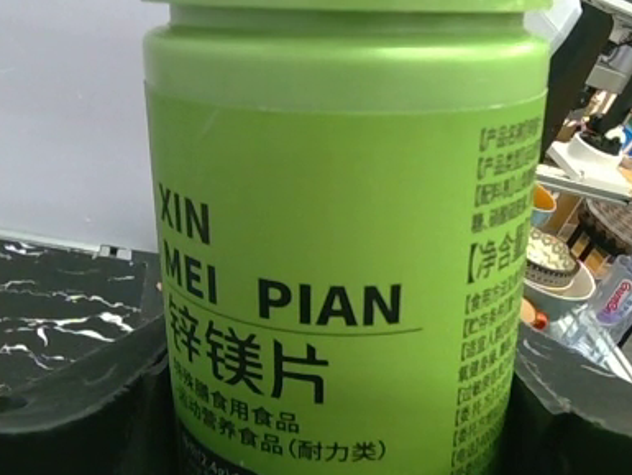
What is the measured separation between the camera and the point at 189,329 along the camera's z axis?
7.8cm

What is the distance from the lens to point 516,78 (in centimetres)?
6.7

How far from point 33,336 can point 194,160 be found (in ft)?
1.87

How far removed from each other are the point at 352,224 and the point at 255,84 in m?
0.02

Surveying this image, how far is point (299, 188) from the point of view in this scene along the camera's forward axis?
64mm

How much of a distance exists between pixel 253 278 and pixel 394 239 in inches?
0.62

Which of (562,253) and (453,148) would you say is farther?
(562,253)

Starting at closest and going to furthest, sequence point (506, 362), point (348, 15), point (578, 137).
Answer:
point (348, 15) → point (506, 362) → point (578, 137)

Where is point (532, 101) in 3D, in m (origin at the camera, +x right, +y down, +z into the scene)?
(0.024, -0.015, 0.070)

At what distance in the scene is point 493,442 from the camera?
0.09 metres

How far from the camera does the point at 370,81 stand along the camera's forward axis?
6.0cm

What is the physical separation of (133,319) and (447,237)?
78mm

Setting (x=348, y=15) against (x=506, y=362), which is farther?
(x=506, y=362)

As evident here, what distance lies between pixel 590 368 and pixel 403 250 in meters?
0.05

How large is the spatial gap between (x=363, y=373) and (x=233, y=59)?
3.7cm

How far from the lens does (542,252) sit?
815 millimetres

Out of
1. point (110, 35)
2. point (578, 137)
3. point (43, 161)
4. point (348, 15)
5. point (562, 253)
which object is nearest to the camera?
point (348, 15)

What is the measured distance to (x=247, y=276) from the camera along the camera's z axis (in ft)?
0.23

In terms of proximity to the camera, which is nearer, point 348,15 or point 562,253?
point 348,15

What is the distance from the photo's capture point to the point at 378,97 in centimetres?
6.1

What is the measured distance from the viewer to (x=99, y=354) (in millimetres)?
106

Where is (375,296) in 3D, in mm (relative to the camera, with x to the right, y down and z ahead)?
(6, 6, 69)

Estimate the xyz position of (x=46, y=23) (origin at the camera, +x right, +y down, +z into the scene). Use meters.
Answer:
(-0.260, -0.207, 0.621)
